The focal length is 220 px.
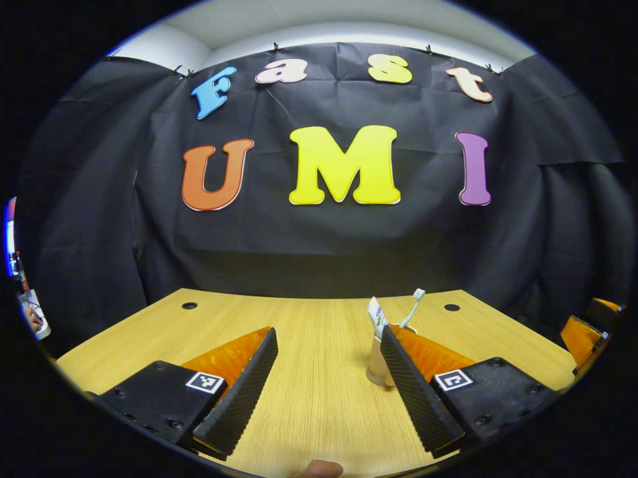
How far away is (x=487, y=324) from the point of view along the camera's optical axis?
26.2 cm

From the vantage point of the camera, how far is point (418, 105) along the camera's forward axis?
33.8 centimetres

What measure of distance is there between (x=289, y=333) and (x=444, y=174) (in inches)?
17.38

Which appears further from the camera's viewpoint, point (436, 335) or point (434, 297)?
point (434, 297)

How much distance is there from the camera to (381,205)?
379mm

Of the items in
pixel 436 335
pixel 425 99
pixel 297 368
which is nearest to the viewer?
pixel 297 368

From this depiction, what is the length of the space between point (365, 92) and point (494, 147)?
1.100 feet

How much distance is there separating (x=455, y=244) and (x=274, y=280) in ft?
1.301

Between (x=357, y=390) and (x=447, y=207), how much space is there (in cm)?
39.2

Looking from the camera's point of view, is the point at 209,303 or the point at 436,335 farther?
the point at 209,303

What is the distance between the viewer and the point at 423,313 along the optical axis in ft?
1.141

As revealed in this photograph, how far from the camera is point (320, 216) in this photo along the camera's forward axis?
0.392 m

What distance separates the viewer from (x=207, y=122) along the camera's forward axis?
39.4 centimetres

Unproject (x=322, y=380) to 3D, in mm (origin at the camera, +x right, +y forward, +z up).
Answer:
(2, 195, -186)

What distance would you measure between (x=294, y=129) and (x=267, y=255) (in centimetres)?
29.5

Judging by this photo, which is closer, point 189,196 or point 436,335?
point 436,335

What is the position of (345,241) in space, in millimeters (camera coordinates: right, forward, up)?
(51, 397, -5)

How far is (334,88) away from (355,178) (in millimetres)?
250

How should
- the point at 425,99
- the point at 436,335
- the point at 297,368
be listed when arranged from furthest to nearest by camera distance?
1. the point at 425,99
2. the point at 436,335
3. the point at 297,368

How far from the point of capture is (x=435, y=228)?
379mm

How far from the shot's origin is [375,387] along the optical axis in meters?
0.178

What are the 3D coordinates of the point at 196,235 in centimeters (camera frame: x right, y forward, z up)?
(-27.6, 42.2, 1.1)

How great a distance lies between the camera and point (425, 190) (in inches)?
14.38
